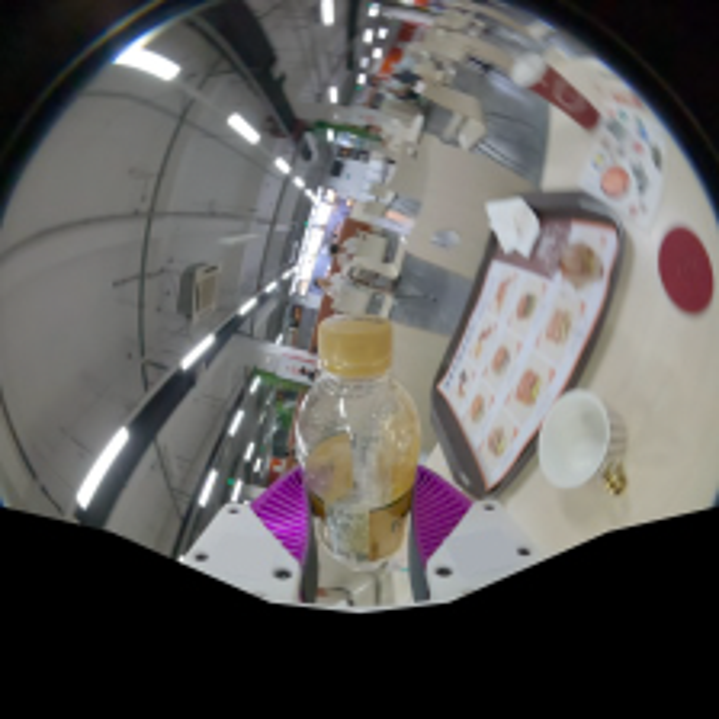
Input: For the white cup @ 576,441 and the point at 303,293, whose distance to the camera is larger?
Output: the point at 303,293
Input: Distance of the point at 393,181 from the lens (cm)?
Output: about 135.5cm
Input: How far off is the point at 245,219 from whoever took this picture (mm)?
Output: about 4974mm
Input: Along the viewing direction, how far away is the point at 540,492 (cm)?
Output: about 23.1cm
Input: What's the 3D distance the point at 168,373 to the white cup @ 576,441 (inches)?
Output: about 150.2in
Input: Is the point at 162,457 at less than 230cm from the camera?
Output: no
